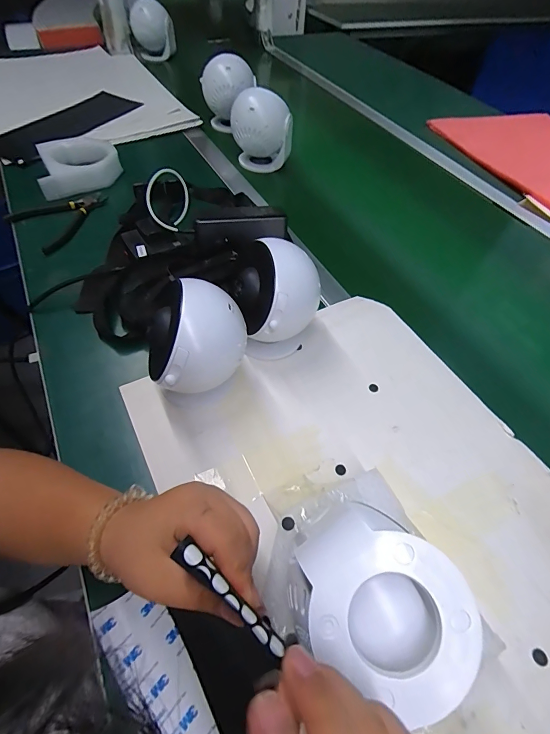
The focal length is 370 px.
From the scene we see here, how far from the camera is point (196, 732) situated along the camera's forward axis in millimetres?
246

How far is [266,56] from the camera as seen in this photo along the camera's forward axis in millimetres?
1217

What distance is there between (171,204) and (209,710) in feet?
2.12

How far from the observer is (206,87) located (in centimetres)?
75.6

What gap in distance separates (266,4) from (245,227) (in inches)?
43.28

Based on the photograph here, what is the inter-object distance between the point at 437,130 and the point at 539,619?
0.97 m

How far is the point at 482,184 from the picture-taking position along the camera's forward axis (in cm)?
73.9

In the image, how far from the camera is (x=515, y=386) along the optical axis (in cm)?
123.0

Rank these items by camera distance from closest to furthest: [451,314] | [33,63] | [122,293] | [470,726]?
[470,726], [122,293], [33,63], [451,314]

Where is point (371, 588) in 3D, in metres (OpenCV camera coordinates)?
(0.054, 0.125, 0.208)

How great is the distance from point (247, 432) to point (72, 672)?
9.11 inches

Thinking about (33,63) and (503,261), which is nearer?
(33,63)

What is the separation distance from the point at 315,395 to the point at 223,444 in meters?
0.12

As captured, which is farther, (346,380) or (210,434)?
(346,380)

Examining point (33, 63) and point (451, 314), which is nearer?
point (33, 63)

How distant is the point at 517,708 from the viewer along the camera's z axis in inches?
10.35

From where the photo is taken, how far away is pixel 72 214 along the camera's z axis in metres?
0.58

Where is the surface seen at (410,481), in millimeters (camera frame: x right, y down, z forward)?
(131, 110, 356)

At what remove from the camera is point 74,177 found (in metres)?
0.61

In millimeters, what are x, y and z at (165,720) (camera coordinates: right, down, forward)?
(-73, 238, 247)

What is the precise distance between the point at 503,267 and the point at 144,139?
1.12m

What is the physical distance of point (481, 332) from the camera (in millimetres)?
1304

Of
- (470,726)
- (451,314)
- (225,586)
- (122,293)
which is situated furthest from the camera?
(451,314)
